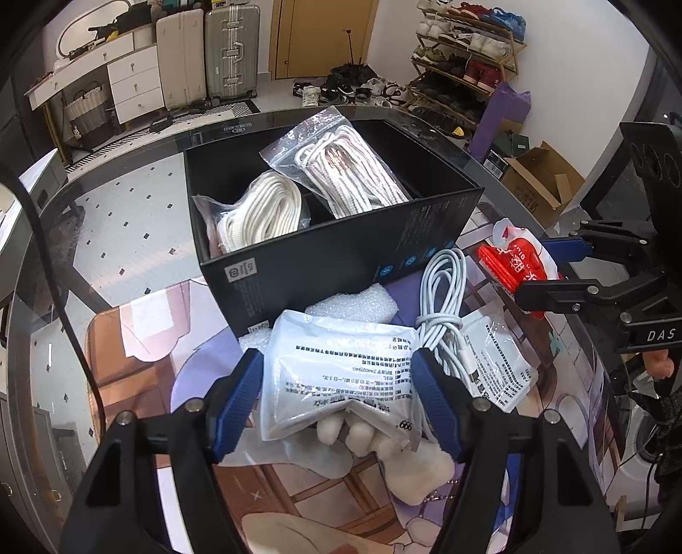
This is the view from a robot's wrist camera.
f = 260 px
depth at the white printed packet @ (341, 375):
0.113 m
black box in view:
True
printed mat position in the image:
(141, 362)
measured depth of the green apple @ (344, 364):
Not in frame
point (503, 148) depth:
1.013 m
